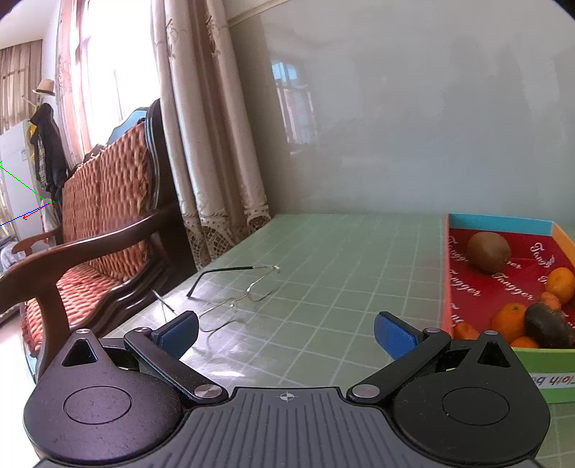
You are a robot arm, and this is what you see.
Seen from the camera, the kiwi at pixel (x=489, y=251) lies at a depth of 23.8 cm.
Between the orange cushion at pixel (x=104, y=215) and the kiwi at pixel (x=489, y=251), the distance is 112.6 cm.
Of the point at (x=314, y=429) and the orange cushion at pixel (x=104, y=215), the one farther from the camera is the orange cushion at pixel (x=104, y=215).
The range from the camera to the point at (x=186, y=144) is 52.3 cm.
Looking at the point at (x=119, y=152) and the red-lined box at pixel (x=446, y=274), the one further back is the point at (x=119, y=152).
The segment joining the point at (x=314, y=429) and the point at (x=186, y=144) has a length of 58.9 cm.
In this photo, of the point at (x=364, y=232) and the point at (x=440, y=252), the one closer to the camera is the point at (x=440, y=252).
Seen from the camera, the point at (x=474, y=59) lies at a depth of 30.3 cm.
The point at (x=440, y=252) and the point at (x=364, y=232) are 14.0 cm apart.
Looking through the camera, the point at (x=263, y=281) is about 34.1 cm away.
